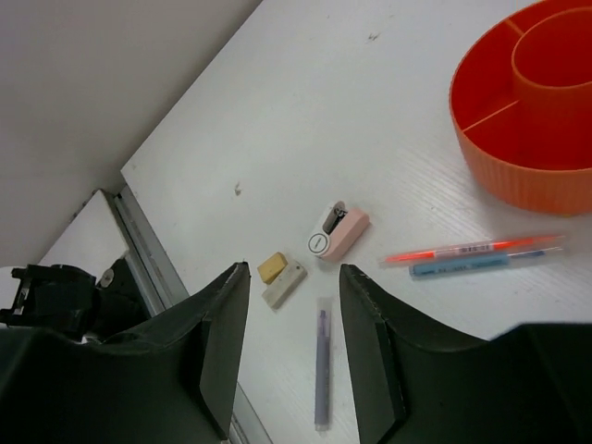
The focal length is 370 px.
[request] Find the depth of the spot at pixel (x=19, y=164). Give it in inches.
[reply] Close to 23.3 in.
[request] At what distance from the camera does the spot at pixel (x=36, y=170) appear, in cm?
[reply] Maybe 61.1 cm.
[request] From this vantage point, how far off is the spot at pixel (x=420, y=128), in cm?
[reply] Roughly 39.2 cm.
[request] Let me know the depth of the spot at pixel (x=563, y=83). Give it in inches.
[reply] Approximately 10.3 in.
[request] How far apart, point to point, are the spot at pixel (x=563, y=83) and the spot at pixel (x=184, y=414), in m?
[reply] 0.321 m
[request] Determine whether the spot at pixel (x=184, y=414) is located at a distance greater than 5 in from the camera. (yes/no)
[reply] No
